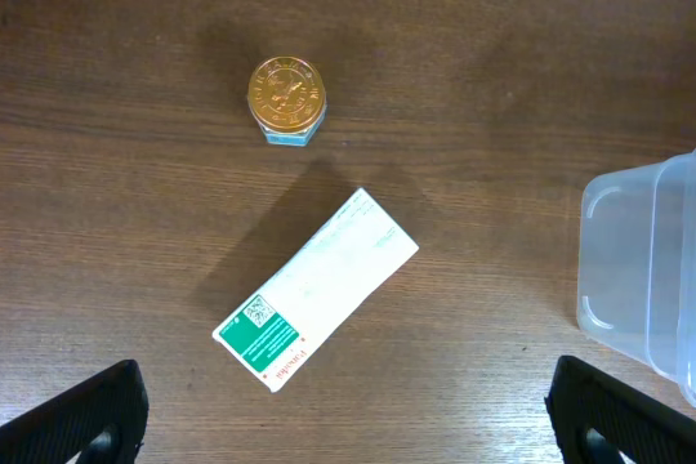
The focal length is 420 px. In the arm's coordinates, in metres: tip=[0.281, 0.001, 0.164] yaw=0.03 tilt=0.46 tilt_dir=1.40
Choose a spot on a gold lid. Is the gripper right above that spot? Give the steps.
Gold lid: at (286, 90)
Going straight down, the gripper lands at: (325, 290)
Offset right in the image ≈ -0.022 m
Offset up in the image ≈ 0.107 m
Image right, in the arm's axes = (cos(yaw), sin(yaw)) = (cos(0.03), sin(0.03)) = (1.000, 0.030)
Image up, in the arm's axes = (-sin(yaw), cos(yaw)) = (-0.030, 1.000)
Move = offset right × image right + offset up × image up = -0.022 × (1.000, 0.030) + 0.107 × (-0.030, 1.000) = (-0.025, 0.106) m
New position = tip + move = (0.281, 0.001) + (-0.025, 0.106) = (0.256, 0.107) m
Distance to move = √((-0.025)² + 0.106²) = 0.109 m
Lined up (within 0.02 m)? 0.109 ≥ 0.02, so no
